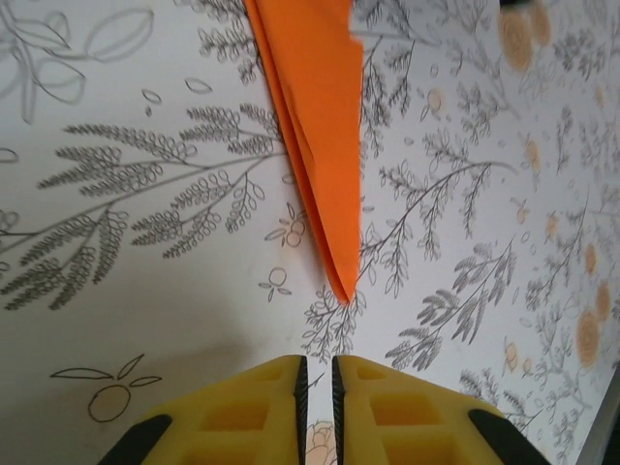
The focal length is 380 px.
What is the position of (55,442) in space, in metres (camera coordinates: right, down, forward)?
(-0.055, 0.044, 0.079)

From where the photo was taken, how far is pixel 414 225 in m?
0.153

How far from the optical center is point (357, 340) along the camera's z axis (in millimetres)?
132

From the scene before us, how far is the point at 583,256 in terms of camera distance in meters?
0.260

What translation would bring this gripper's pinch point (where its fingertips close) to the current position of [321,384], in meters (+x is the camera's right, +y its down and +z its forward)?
(0.001, 0.014, 0.027)

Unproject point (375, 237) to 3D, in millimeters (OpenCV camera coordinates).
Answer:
(23, 2, 139)

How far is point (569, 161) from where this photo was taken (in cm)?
25.3

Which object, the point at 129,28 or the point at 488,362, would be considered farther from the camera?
the point at 488,362

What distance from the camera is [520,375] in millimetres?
199

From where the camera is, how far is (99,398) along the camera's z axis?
0.084 metres

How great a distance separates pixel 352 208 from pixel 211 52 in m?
0.064

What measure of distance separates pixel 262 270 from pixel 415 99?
0.329 feet

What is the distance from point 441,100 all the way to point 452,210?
5.0 centimetres

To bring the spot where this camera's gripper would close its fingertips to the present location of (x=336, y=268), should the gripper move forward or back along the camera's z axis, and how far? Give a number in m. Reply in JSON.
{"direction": "forward", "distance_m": 0.028}

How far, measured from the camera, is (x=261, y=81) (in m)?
0.114

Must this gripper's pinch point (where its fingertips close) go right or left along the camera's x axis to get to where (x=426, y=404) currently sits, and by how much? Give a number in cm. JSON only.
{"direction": "right", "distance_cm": 1.9}

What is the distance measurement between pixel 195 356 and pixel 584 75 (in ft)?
1.092

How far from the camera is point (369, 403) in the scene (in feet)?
0.218

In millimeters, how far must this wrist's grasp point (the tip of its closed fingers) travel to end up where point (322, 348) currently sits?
29

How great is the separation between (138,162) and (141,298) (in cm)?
3.3

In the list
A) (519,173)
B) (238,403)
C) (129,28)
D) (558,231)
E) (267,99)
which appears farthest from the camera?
(558,231)

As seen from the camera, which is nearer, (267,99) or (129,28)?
(129,28)

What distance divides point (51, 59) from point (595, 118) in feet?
1.145

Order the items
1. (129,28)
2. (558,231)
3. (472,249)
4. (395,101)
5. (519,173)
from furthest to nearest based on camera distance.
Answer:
(558,231) > (519,173) > (472,249) > (395,101) > (129,28)

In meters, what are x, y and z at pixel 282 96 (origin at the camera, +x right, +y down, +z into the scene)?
(-0.010, -0.042, 0.117)

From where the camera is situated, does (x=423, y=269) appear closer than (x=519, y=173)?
Yes

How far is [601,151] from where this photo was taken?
293 mm
